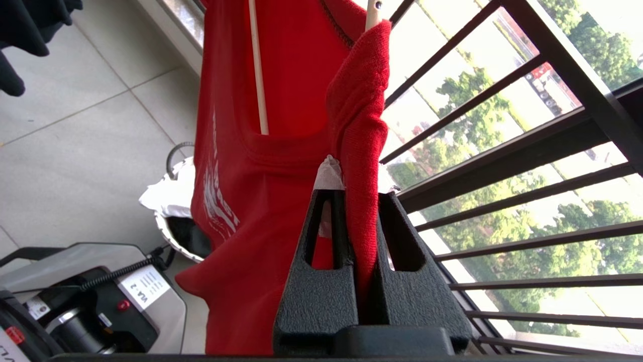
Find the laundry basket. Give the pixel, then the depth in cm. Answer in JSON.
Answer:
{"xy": [173, 228], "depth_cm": 95.3}

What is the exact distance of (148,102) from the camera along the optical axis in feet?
4.40

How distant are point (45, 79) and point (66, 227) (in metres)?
0.58

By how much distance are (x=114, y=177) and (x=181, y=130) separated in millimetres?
313

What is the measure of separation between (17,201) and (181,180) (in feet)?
1.92

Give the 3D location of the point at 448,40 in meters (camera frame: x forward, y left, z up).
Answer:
(0.690, -0.273, 0.301)

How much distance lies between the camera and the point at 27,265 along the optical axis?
2.787ft

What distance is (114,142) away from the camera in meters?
1.24

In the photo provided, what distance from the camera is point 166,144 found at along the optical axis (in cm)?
131.4

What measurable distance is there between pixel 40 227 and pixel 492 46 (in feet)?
4.61

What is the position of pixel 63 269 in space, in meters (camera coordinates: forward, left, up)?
(0.864, 0.699, -0.240)

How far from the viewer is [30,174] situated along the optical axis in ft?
3.59

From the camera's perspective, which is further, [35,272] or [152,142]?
[152,142]

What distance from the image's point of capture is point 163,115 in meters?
1.35

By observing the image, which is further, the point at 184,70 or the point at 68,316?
the point at 184,70

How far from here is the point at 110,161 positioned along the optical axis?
3.964ft

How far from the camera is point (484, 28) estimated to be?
2.077ft
